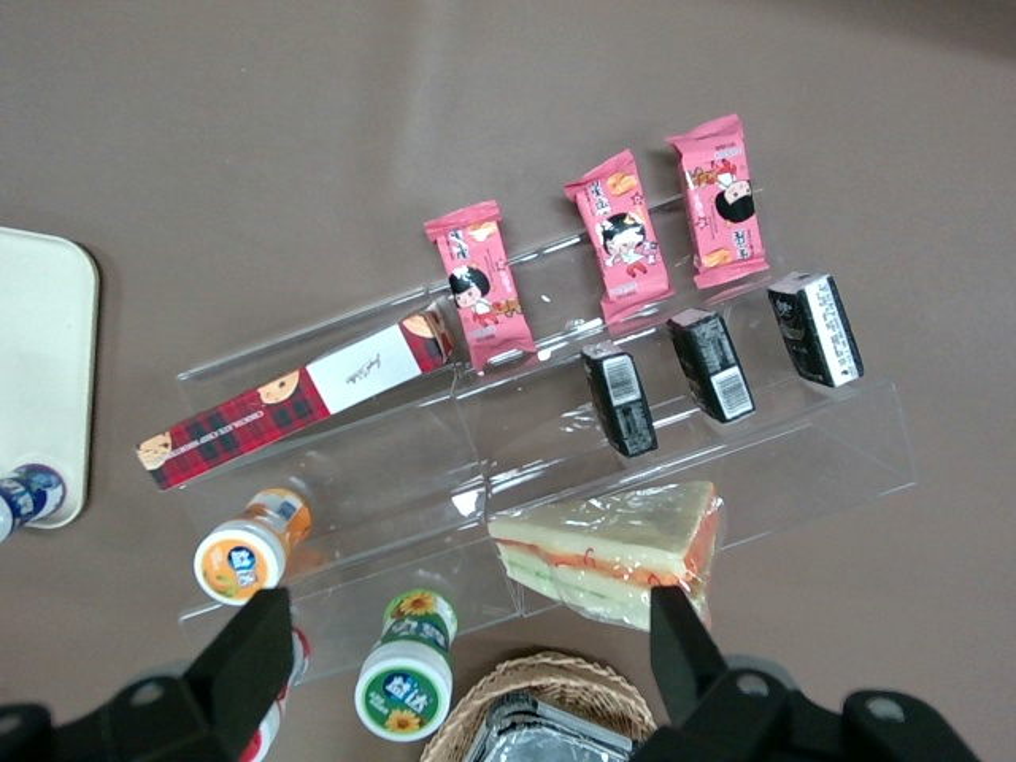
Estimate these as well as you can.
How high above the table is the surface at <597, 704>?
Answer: 4.1 cm
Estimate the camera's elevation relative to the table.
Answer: 54.4 cm
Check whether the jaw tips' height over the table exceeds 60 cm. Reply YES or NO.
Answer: NO
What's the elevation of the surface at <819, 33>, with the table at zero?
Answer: 0.0 cm
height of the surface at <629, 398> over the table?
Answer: 14.4 cm
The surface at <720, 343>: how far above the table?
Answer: 14.2 cm
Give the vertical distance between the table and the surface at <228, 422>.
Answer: 11.2 cm
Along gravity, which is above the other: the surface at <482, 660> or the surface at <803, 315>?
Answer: the surface at <803, 315>
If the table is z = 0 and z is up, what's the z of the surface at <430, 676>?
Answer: 23.0 cm
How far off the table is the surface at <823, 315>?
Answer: 14.3 cm
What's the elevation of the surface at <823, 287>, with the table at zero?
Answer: 14.4 cm
